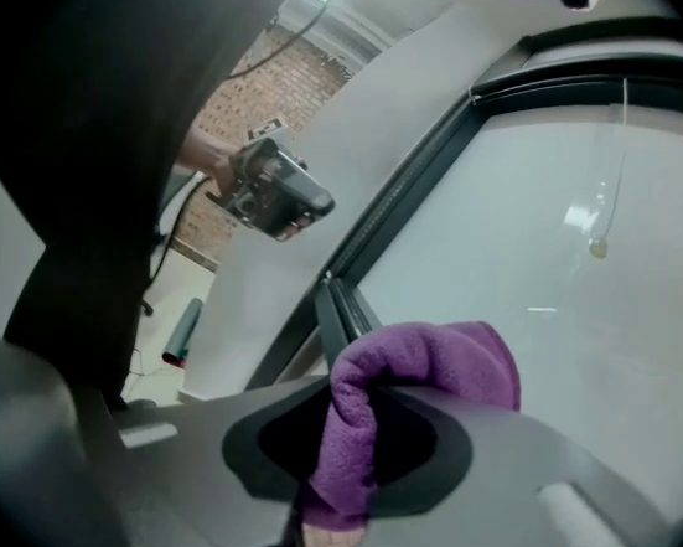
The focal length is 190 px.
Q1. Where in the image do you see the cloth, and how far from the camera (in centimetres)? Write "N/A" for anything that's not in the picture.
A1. (413,378), 8.7 cm

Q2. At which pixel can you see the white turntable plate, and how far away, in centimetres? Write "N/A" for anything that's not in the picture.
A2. N/A

